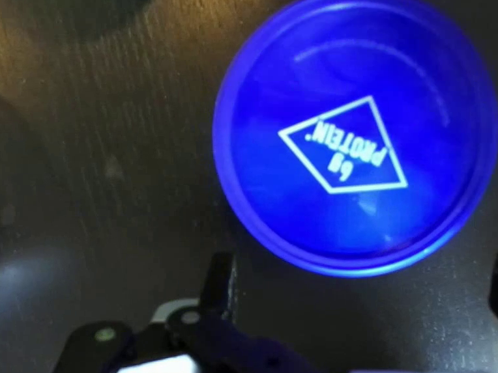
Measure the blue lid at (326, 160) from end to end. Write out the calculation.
True span ≈ 8.5 cm
Opposite edges: (253, 234), (458, 29)
Apparent span = √((458 - 253)² + (234 - 29)²) = 290 px
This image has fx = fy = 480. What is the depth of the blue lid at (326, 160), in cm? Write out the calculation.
Depth = focal length · true span / apparent span = 480 · 8.5 / 290 = 14.1 cm
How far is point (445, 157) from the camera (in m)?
0.15
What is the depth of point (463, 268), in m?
0.22
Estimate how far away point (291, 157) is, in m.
0.15
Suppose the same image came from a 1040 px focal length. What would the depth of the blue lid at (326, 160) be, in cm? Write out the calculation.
Depth = focal length · true span / apparent span = 1040 · 8.5 / 290 = 30.5 cm
